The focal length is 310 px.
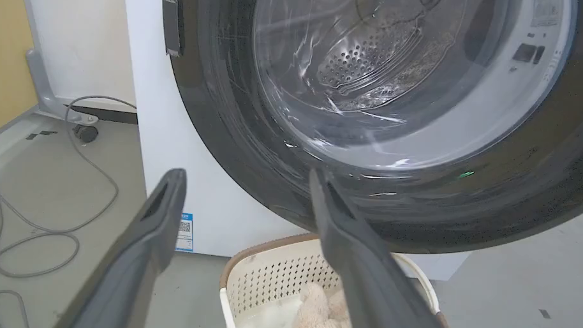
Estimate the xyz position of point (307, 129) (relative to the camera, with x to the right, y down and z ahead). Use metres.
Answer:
(0.024, -0.053, 0.495)

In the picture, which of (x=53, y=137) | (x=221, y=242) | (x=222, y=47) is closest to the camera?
(x=222, y=47)

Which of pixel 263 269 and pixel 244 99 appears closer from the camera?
pixel 244 99

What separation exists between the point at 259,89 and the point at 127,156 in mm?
682

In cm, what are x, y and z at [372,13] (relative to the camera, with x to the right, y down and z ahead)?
(10.8, -20.3, 43.1)

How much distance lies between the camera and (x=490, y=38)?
1.390ft

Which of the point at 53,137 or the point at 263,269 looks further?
the point at 53,137

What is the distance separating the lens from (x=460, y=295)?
72.0 centimetres

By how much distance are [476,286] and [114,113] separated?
1.183 meters

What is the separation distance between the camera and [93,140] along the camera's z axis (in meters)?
0.964

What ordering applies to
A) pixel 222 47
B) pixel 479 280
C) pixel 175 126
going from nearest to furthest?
pixel 222 47
pixel 175 126
pixel 479 280

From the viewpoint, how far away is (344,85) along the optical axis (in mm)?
489

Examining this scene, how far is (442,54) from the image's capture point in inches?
18.11

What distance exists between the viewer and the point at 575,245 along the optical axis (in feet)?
3.014

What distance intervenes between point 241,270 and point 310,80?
327mm

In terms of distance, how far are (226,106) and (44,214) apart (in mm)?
617

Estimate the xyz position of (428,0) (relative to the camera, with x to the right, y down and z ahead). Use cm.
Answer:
(17.7, -21.2, 41.9)

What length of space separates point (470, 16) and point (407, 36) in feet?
0.257

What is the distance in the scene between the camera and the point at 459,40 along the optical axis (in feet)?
1.463

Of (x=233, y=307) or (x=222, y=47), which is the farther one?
(x=233, y=307)

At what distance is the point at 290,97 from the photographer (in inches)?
18.90

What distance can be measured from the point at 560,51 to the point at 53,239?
0.967 metres

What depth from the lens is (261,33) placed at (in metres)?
0.405
